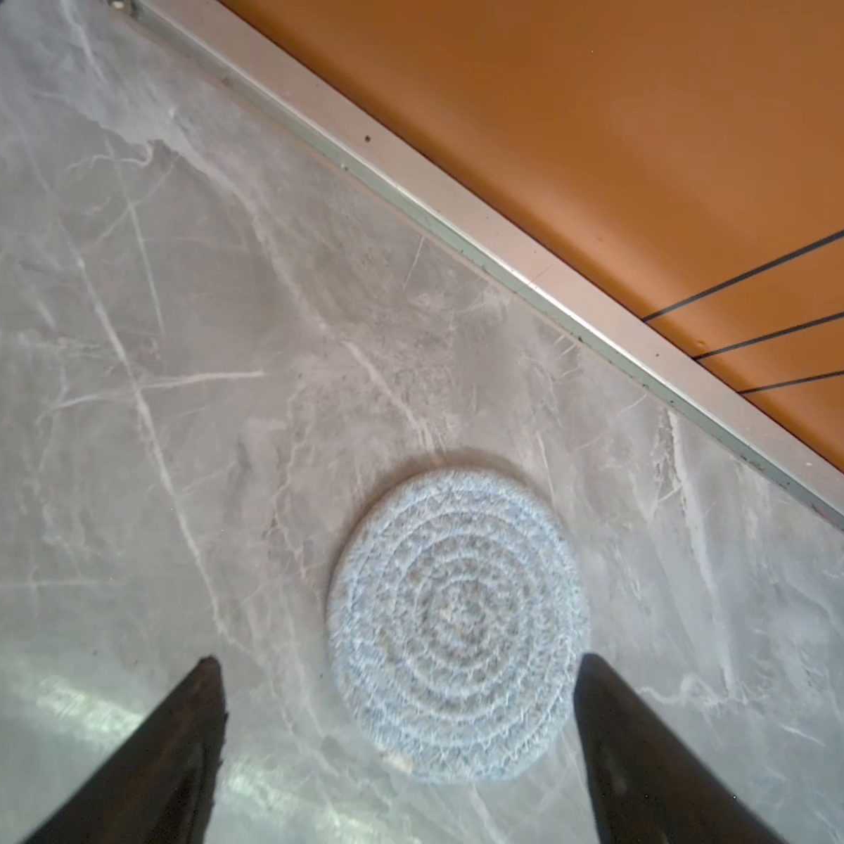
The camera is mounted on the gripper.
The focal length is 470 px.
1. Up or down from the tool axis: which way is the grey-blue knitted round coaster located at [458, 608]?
down
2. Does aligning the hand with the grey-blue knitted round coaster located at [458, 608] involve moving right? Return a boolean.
true
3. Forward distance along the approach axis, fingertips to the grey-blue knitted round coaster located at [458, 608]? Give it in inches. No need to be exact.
roughly 3in
